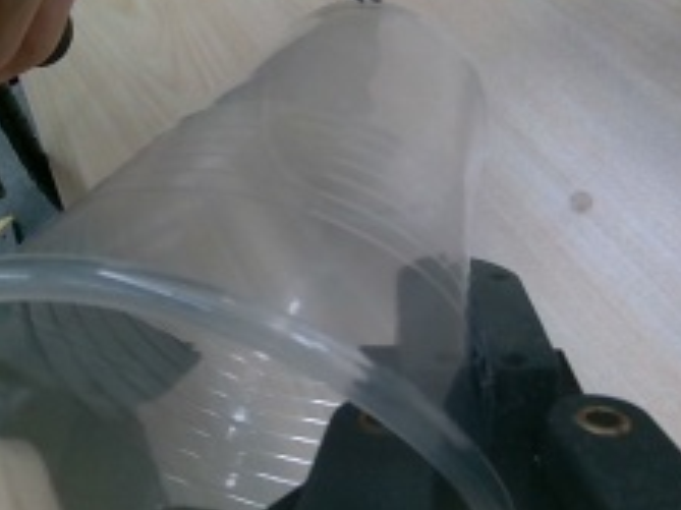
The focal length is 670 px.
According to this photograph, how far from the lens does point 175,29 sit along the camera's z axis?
307mm

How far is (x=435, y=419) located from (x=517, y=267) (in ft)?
0.372

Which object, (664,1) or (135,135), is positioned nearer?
(664,1)

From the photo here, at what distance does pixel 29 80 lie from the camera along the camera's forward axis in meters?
0.354

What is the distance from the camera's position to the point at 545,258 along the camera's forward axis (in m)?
0.175

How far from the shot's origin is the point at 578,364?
0.160 metres

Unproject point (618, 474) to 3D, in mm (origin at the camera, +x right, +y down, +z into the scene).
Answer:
(27, 21, 61)

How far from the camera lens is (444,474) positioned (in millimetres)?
72

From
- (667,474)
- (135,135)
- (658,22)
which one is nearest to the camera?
(667,474)

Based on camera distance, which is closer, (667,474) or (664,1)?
(667,474)

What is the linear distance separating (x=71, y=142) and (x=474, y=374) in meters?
0.274

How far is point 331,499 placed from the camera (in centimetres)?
6.1

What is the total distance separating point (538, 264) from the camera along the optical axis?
17.6 cm

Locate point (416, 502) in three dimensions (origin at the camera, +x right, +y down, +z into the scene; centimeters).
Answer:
(0.7, 2.3, 6.1)

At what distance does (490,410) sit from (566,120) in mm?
132

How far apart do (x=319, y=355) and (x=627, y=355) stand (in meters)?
0.110

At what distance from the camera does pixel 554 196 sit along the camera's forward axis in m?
0.181
